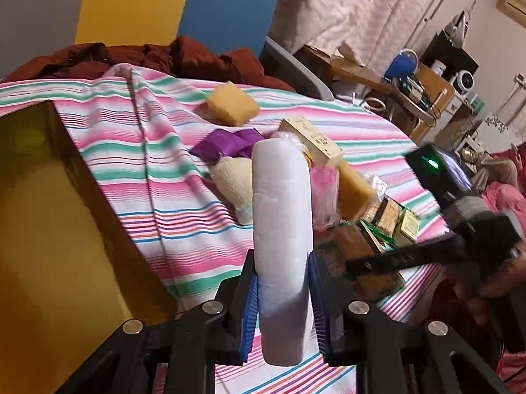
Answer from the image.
> Can you estimate how wide the white foam block actually is (cm)?
around 2.4 cm
> the depth at the white foam block (cm)?
around 10.6 cm
> From the camera, how far is the striped tablecloth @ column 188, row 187 (cm)?
around 27.5 cm
